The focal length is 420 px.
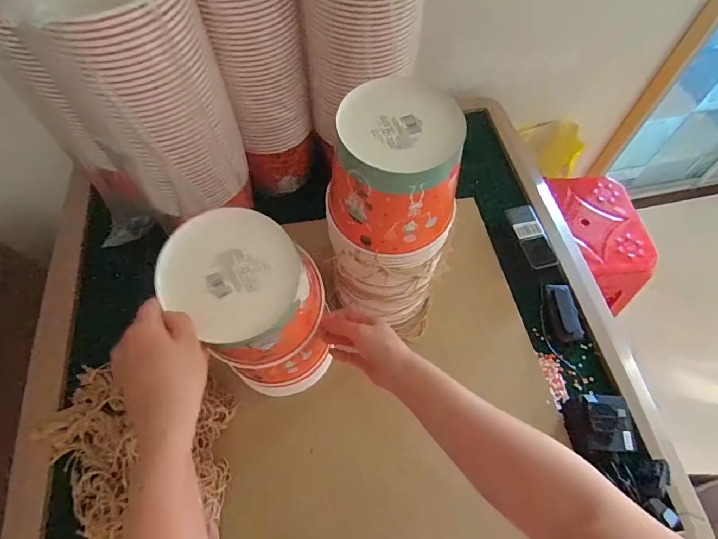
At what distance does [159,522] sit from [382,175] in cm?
32.8

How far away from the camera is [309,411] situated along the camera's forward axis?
0.63 metres

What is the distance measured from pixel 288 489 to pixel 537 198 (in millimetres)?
693

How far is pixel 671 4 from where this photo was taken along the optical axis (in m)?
1.03

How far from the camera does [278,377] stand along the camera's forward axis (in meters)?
0.57

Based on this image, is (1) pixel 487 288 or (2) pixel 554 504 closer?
(2) pixel 554 504

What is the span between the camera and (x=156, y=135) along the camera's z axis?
1.652 feet

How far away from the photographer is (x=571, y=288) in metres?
0.73

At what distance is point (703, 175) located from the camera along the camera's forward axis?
185.3cm

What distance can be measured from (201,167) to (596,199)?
3.102ft

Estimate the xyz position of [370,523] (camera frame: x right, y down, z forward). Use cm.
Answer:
(1.7, 34.5, 57.2)

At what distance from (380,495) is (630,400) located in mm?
411

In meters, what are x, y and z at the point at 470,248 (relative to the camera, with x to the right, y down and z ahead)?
(0.222, -0.041, 0.825)

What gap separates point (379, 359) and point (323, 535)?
280mm

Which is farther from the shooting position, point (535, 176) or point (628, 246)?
point (628, 246)

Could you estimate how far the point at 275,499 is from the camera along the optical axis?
58.9cm

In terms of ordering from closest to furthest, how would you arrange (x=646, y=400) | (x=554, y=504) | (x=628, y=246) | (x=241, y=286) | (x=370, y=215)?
(x=554, y=504) → (x=241, y=286) → (x=370, y=215) → (x=646, y=400) → (x=628, y=246)

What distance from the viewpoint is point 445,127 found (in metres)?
0.43

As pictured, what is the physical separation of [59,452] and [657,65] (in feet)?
5.32

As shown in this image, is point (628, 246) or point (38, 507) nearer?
point (38, 507)

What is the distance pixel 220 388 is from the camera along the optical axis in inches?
24.54

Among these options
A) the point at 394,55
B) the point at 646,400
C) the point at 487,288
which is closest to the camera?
the point at 394,55

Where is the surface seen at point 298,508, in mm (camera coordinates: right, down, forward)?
(-83, 331, 585)
